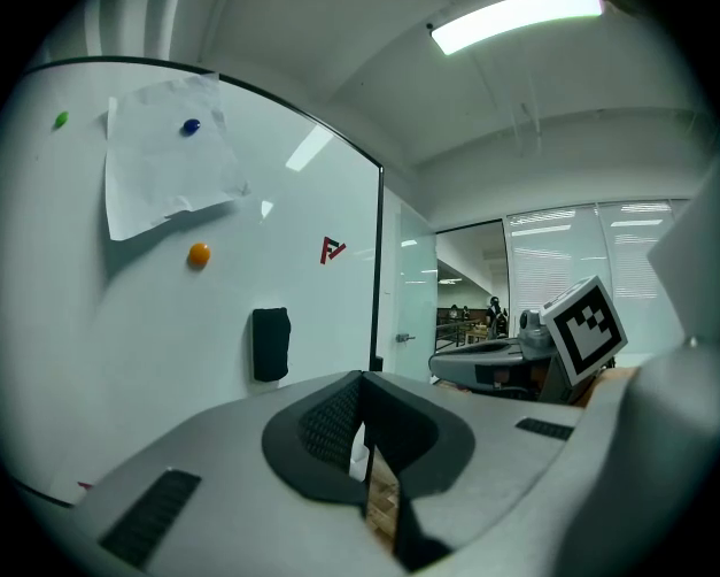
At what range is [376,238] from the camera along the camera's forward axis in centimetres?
45.0

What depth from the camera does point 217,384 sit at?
0.200m

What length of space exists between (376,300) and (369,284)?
1.89 inches

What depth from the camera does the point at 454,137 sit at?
167.1 cm

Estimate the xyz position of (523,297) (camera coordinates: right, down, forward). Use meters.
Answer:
(1.774, 0.098, 1.472)

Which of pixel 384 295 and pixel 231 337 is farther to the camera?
pixel 384 295

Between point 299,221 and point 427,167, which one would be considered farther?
point 427,167

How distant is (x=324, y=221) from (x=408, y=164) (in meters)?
2.711

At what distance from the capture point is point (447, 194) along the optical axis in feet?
6.938

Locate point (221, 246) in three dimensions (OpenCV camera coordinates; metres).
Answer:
(-0.207, -0.062, 0.215)

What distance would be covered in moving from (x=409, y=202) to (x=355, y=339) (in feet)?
7.911

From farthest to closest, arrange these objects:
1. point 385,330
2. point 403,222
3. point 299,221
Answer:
1. point 403,222
2. point 385,330
3. point 299,221

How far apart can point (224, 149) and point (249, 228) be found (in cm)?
14.8

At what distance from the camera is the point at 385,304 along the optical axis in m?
1.546

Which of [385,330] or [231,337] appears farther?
[385,330]

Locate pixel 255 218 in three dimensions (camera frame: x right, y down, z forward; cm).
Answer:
(-17.2, -11.4, 24.9)

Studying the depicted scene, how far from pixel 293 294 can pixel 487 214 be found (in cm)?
239.9

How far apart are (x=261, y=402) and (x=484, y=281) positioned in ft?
10.153

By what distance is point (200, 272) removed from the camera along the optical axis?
195mm

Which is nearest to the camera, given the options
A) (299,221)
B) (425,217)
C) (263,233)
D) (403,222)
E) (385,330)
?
(263,233)

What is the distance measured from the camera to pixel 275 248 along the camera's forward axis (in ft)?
0.899

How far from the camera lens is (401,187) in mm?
2121

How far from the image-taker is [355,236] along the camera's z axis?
1.317 ft
